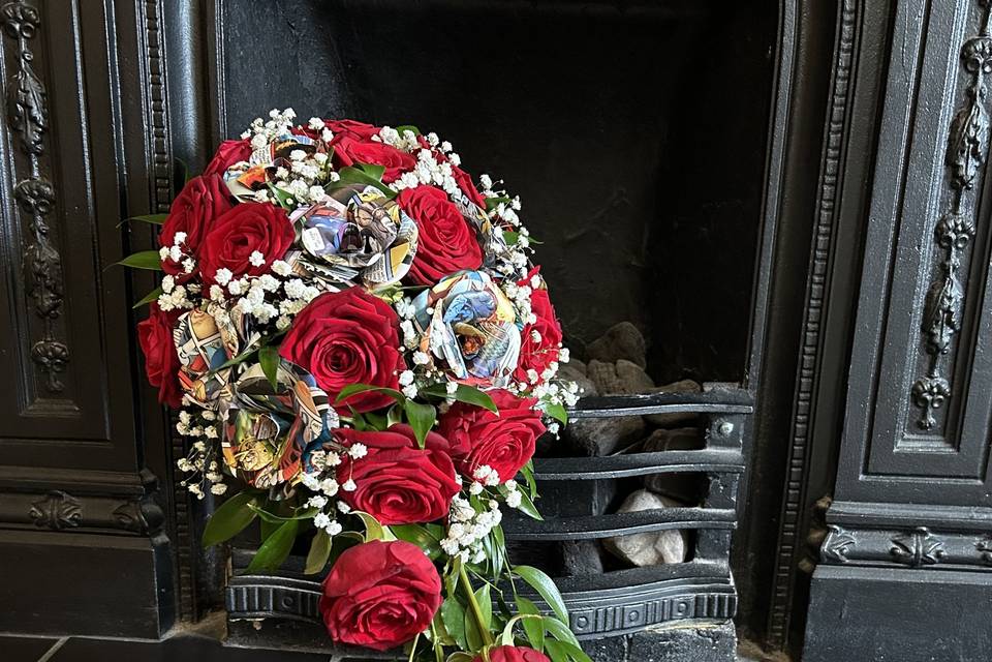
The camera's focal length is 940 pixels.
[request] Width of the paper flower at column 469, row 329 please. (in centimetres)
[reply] The paper flower at column 469, row 329: about 7.4 centimetres.
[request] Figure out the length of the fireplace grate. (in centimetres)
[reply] It measures roughly 42.6 centimetres.
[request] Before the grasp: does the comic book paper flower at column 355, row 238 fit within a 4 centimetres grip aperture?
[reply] No.
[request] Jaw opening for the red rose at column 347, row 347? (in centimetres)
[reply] 7.2 centimetres wide.
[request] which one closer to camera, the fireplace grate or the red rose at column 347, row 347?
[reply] The red rose sits closer.
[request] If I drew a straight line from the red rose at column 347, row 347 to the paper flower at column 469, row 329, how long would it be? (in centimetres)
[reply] My estimate is 7.7 centimetres.
